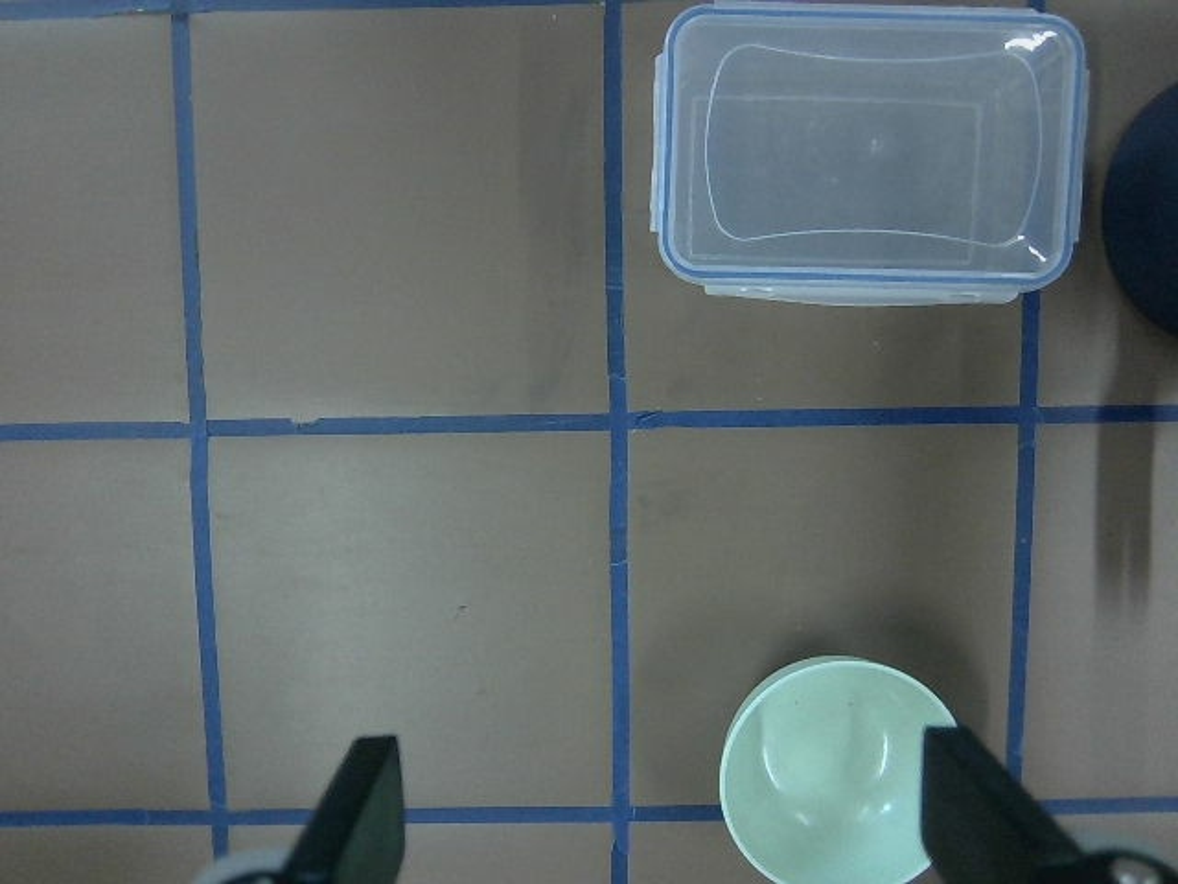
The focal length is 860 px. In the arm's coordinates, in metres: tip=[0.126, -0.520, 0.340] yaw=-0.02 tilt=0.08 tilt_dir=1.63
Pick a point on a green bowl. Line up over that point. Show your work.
Green bowl: at (838, 770)
Going straight down, the gripper lands at: (619, 524)
Error right in the image ≈ 0.126 m
Error up in the image ≈ -0.149 m
Image right, in the arm's axes = (cos(yaw), sin(yaw)) = (cos(-0.02), sin(-0.02)) = (1.000, -0.020)
Image up, in the arm's axes = (-sin(yaw), cos(yaw)) = (0.020, 1.000)
Move = error right × image right + error up × image up = 0.126 × (1.000, -0.020) + (-0.149) × (0.020, 1.000) = (0.123, -0.152) m
Target = tip + move = (0.126, -0.520) + (0.123, -0.152) = (0.249, -0.672) m
Distance to move = √(0.123² + (-0.152)²) = 0.196 m
Lined up before moving (within 0.02 m)? 0.196 ≥ 0.02, so no
